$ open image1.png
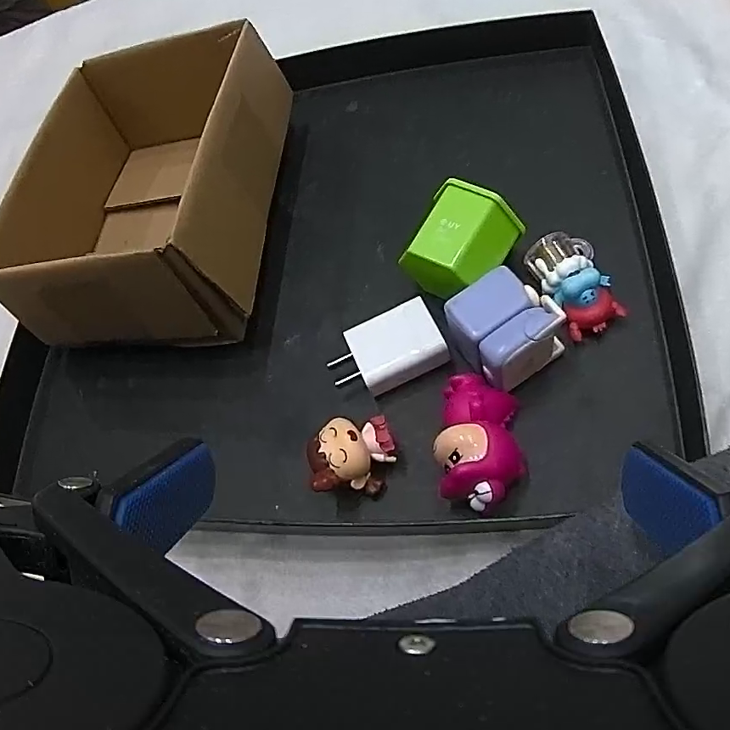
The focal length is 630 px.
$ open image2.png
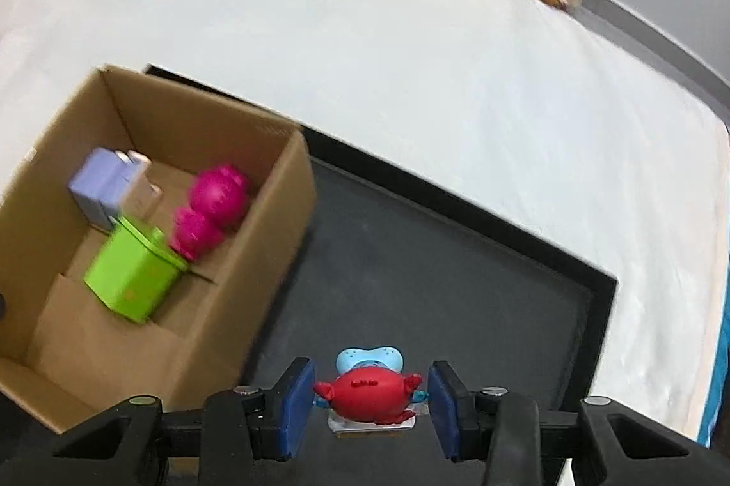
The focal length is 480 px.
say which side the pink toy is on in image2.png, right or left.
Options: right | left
left

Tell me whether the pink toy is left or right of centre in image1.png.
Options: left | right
right

